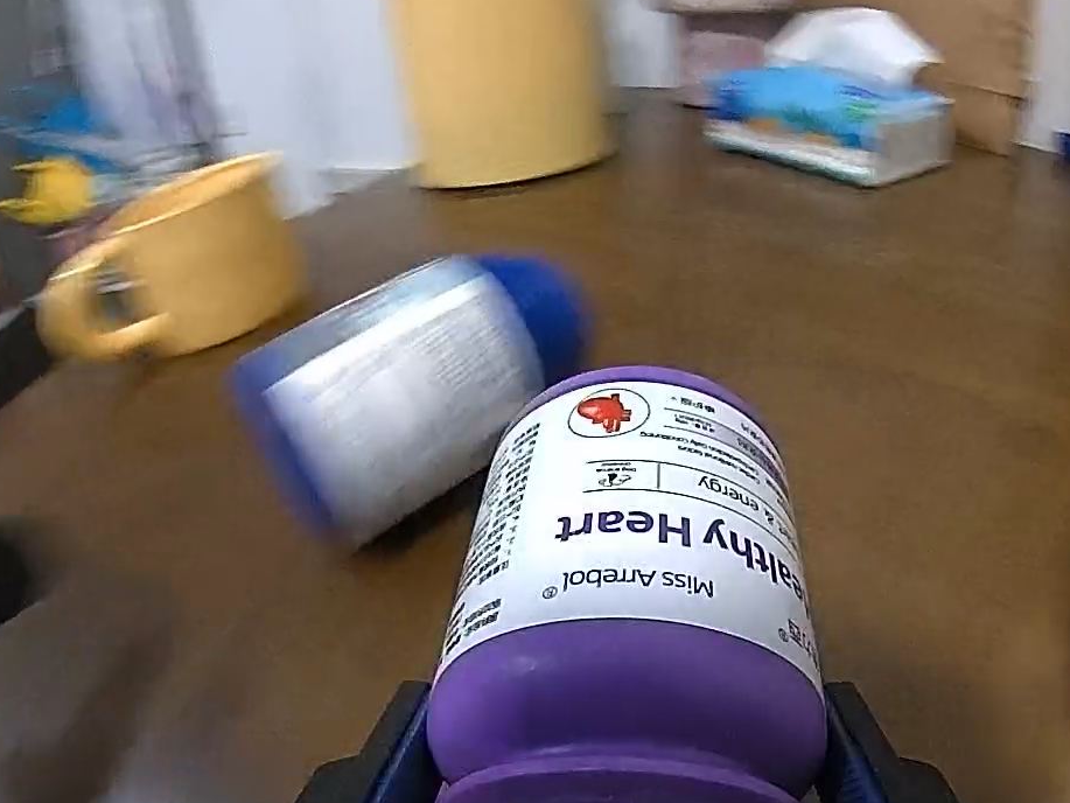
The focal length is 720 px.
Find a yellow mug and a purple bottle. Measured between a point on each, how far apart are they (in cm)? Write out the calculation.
Yellow mug: pixel (207, 251), depth ≈ 28.9 cm
Purple bottle: pixel (628, 714), depth ≈ 8.4 cm
Offset in the image plane ≈ 25.1 cm
Depth offset = 28.9 - 8.4 = 20.5 cm
Straight-line distance = √(offset in the image plane² + depth offset²) = √(25.1² + 20.5²) = 32.4 cm
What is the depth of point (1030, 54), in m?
0.431
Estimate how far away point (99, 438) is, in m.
0.275
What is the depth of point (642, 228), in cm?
36.7
